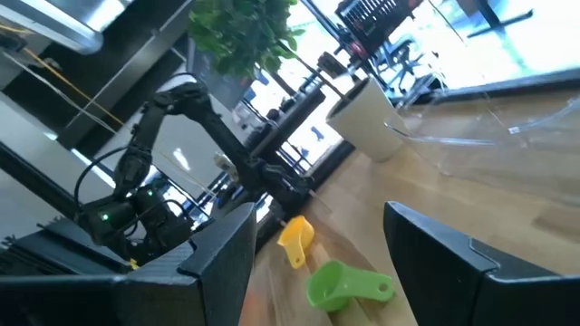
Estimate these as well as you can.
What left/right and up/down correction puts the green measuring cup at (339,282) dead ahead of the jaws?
right 44 millimeters and down 213 millimeters
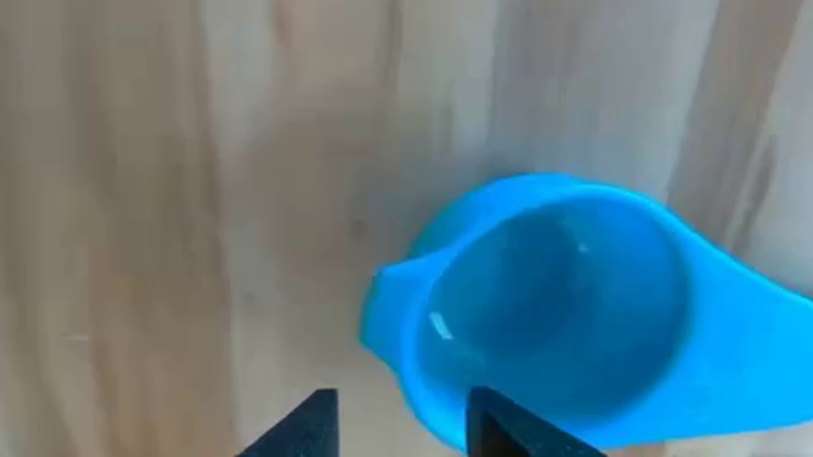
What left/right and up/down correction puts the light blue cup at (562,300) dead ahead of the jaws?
right 38 millimeters and up 11 millimeters
